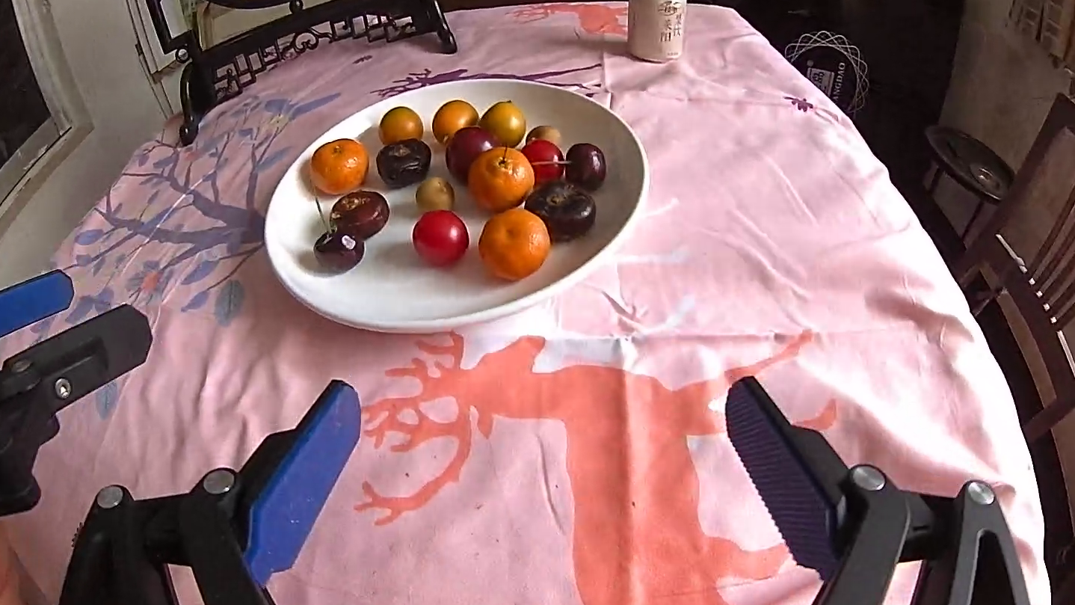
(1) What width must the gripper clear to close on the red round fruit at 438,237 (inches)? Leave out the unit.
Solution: 1.3
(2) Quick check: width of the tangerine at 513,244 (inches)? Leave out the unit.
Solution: 1.5
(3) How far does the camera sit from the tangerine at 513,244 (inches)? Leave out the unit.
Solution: 9.4
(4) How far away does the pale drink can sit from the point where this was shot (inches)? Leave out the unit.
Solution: 16.8
